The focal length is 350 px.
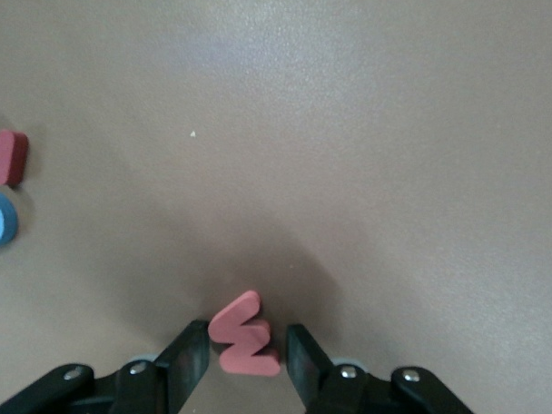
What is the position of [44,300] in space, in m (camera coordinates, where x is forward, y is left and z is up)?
(0.153, 0.102, -0.041)

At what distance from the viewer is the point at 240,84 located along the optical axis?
0.463 ft

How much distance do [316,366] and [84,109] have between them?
13.4 cm

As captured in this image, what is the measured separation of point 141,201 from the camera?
0.482 feet

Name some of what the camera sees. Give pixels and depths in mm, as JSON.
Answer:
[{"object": "red letter", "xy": [3, 155], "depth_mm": 139}]

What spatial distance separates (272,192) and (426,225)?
65 mm

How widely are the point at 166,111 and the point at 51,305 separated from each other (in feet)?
0.33

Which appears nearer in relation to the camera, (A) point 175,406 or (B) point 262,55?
(A) point 175,406

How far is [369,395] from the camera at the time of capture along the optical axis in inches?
4.09

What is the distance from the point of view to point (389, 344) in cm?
15.0

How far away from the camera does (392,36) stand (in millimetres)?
138

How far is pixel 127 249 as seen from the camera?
149 millimetres

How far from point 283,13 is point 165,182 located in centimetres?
8.3

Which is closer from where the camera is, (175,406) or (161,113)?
(175,406)

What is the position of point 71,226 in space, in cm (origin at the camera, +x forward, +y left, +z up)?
(14.9, 8.8, -0.8)

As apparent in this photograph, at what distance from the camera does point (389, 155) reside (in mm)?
142

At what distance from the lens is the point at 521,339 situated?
0.15m
